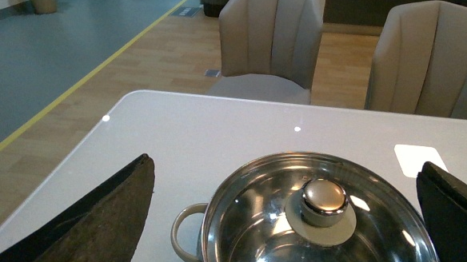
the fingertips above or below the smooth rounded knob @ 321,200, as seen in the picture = above
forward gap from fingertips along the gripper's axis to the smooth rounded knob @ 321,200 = 5.2 in
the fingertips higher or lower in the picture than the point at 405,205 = higher
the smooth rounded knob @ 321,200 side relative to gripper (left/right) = right
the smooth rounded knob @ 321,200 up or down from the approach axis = down
